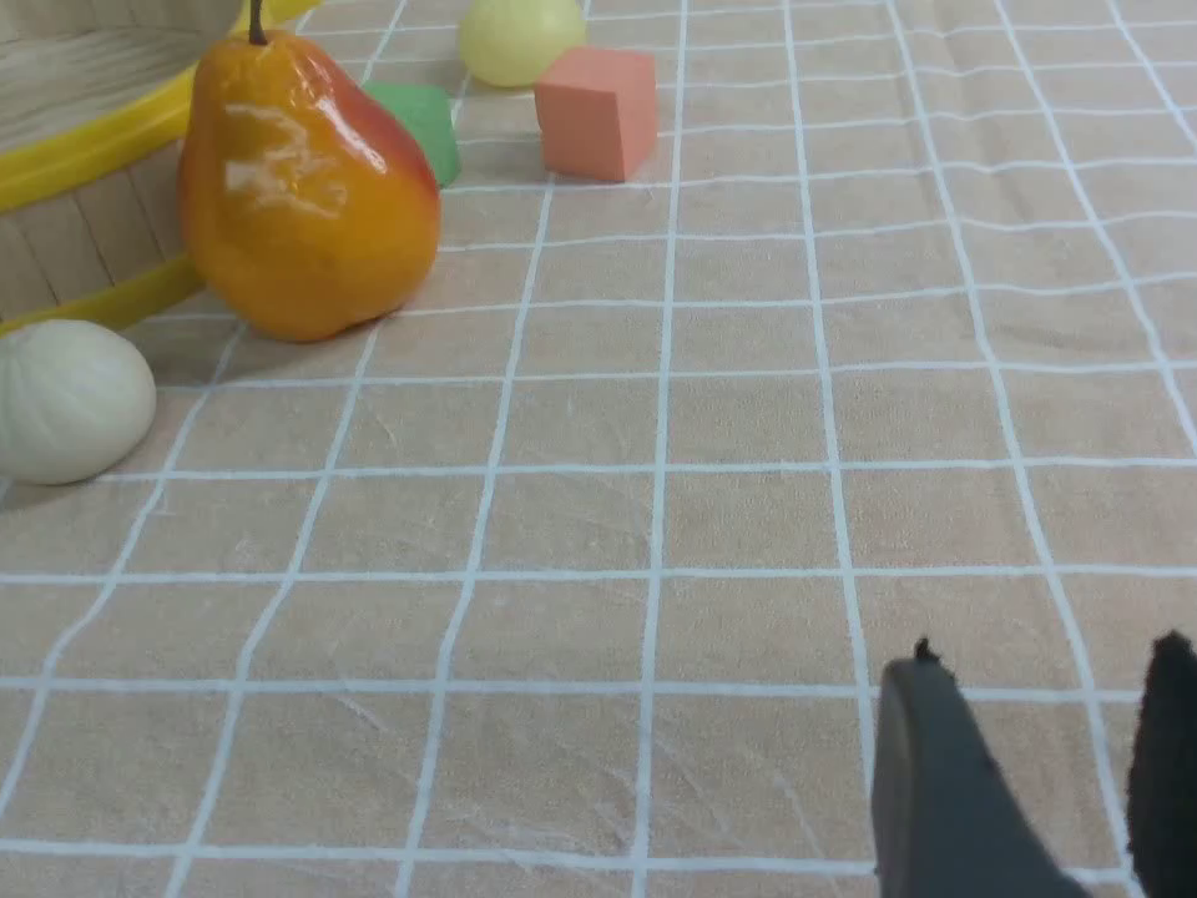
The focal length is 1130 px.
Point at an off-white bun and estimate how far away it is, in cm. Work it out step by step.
Pixel: (59, 398)
Endpoints: (58, 319), (58, 484)
Size in the image = 484 − 319 = 165 px
Actual size ≈ 4.9 cm
Depth = focal length × actual size / size in the image = 1130 × 4.9 / 165 = 33.6 cm
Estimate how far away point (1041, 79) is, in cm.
46.6
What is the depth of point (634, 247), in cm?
40.9
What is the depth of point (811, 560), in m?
0.293
